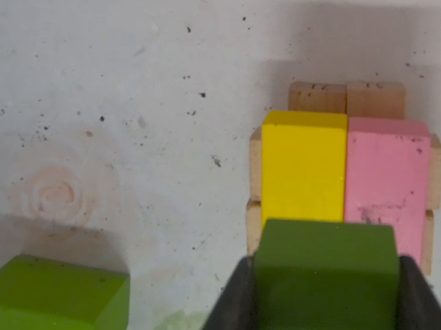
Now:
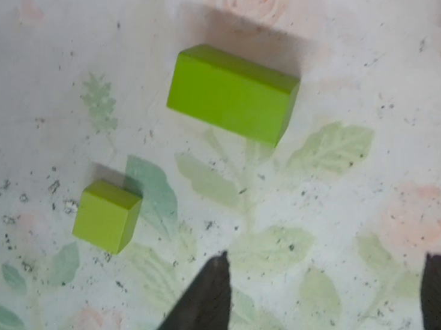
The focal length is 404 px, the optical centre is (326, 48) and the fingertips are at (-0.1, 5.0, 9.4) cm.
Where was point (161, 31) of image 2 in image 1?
out of view
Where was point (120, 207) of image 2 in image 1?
out of view
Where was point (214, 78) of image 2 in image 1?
[9, 320]
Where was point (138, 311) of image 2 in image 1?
out of view
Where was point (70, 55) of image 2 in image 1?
out of view
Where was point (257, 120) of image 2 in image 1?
out of view
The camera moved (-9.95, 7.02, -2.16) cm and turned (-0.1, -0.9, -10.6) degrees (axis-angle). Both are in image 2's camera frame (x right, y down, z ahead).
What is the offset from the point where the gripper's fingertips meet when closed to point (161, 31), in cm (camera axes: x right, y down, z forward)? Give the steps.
Same point in image 1: out of view, so can't triangulate
Depth by eye ≈ 23.4 cm
Right of the camera = (x - centre x) · depth / focal length = (161 - 326) · 23.4 / 404 = -9.6 cm
Down from the camera = (y - centre y) · depth / focal length = (31 - 48) · 23.4 / 404 = -1.0 cm
Offset = (right, down, depth) - fingertips = (-9.6, -1.0, 23.4) - (-0.1, 5.0, 9.4) = (-9.5, -6.0, 14.0) cm
Would the fingertips close on that exact spot? no
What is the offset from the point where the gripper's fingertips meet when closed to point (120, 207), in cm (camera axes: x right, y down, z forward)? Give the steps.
Same point in image 1: out of view, so can't triangulate
Depth by eye ≈ 23.6 cm
Right of the camera ≈ -12.0 cm
Down from the camera ≈ 8.6 cm
Offset = (right, down, depth) - fingertips = (-12.0, 8.6, 23.6) - (-0.1, 5.0, 9.4) = (-11.9, 3.6, 14.2) cm
Would the fingertips close on that exact spot? no
